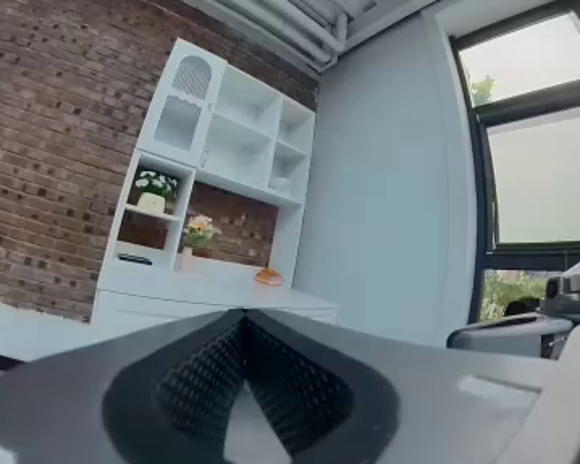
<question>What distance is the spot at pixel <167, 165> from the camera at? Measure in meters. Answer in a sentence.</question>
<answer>The spot at pixel <167, 165> lies at roughly 0.99 meters from the camera.</answer>
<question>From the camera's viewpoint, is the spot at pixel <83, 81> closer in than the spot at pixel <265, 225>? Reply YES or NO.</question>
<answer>YES</answer>
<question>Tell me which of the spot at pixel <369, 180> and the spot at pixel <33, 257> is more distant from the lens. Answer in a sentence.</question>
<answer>Of the spot at pixel <369, 180> and the spot at pixel <33, 257>, the one farther from the camera is the spot at pixel <369, 180>.</answer>
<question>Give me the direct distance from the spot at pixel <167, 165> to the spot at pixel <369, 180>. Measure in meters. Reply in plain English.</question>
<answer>Straight-line distance, the spot at pixel <167, 165> to the spot at pixel <369, 180>: 1.24 meters.</answer>
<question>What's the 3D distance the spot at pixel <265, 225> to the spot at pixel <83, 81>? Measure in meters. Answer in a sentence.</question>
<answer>The spot at pixel <83, 81> lies at a distance from the spot at pixel <265, 225> of about 1.47 meters.</answer>
